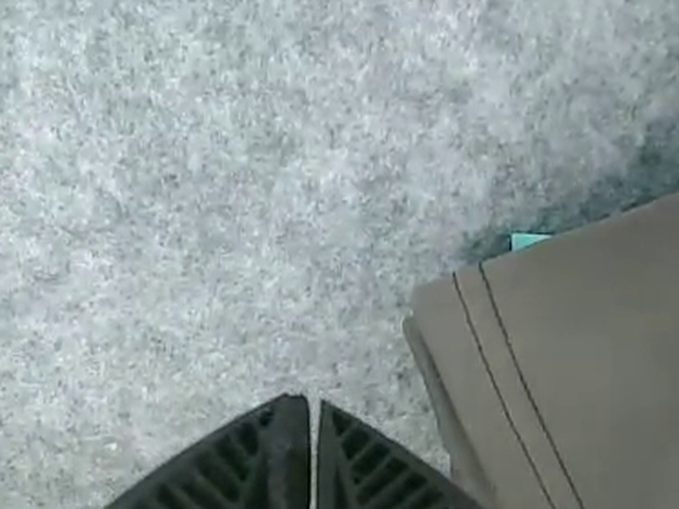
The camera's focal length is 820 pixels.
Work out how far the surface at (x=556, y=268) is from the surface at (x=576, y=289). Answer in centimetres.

0.7

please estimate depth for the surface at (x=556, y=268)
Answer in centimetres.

19.1

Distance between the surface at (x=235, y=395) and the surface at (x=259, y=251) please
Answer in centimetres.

4.4

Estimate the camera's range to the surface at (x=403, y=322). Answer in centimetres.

21.2

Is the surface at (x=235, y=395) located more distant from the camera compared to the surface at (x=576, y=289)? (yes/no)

yes

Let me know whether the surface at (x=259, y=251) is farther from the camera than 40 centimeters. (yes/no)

no

